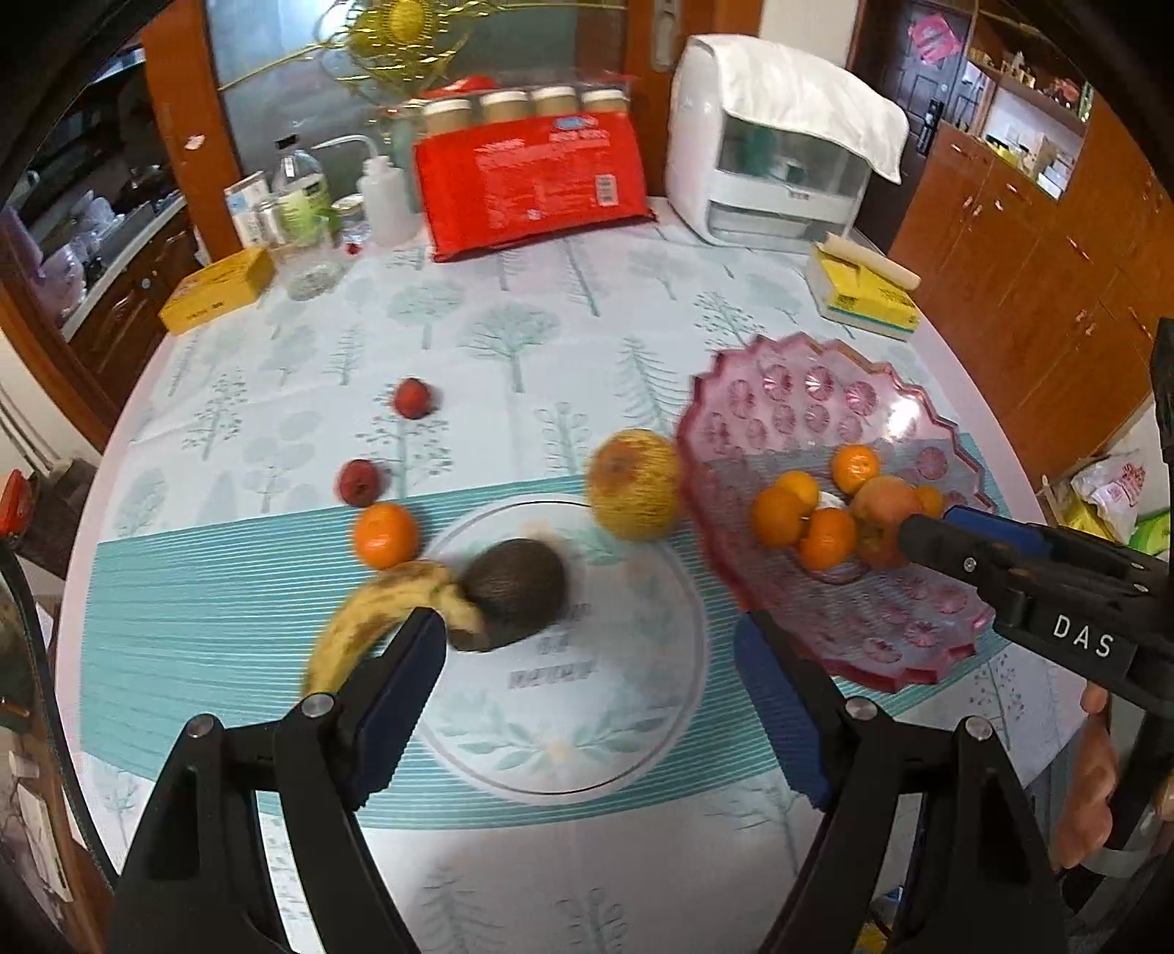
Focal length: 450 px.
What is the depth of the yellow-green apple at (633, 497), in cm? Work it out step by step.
Actual size ≈ 7.0 cm
Edge pixels: (630, 429), (635, 541)
Apparent size = √((635 − 630)² + (541 − 429)²) = 112 px
Depth = focal length × actual size ÷ apparent size = 450 × 7.0 ÷ 112 = 28.1 cm
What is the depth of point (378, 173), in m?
0.418
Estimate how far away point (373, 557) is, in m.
0.262
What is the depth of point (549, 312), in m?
0.424
